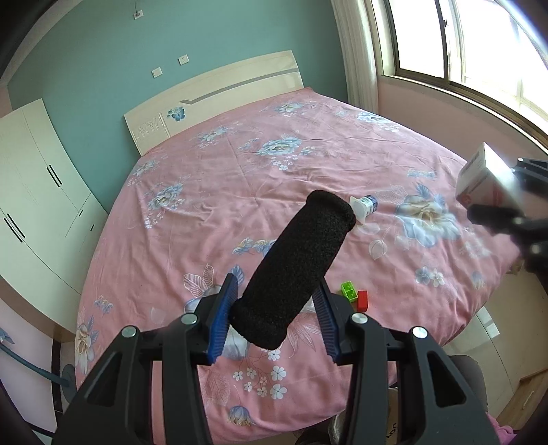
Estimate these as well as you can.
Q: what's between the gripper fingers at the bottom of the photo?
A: a long black object
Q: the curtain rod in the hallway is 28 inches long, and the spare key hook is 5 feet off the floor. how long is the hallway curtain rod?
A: the hallway curtain rod is 28 inches long.
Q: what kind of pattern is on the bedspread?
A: a floral pattern
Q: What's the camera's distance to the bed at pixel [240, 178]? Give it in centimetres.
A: Maybe 83.1 cm.
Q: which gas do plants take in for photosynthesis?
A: carbon dioxide
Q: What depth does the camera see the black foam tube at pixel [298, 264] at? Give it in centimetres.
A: Looks like 9.5 cm.
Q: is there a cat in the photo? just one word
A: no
